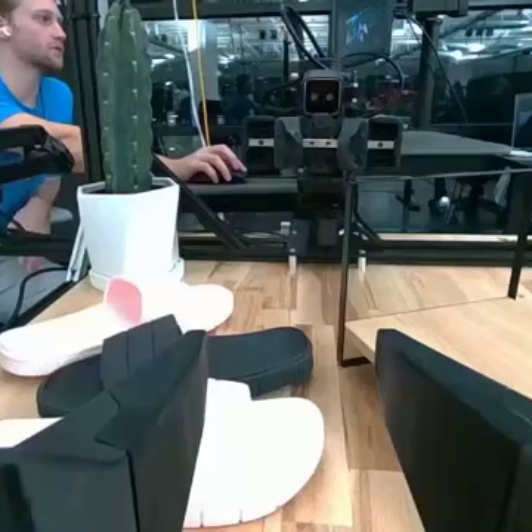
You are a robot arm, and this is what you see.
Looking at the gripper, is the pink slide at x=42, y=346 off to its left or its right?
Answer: left
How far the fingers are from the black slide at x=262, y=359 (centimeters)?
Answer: 33.0 centimeters
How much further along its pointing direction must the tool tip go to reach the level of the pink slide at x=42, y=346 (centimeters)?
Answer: 30.9 centimeters
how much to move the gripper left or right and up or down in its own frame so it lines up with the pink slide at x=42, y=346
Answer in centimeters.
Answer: left by 21.6 centimeters and down by 17.8 centimeters
